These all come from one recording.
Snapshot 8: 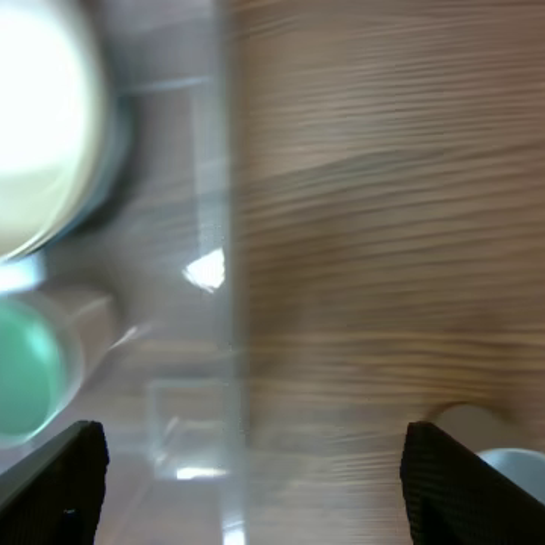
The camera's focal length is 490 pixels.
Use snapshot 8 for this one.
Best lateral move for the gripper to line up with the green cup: left.
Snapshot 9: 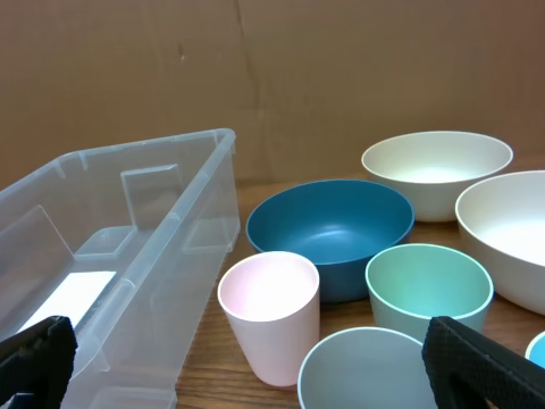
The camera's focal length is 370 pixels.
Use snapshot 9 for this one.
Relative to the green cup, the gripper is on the left.
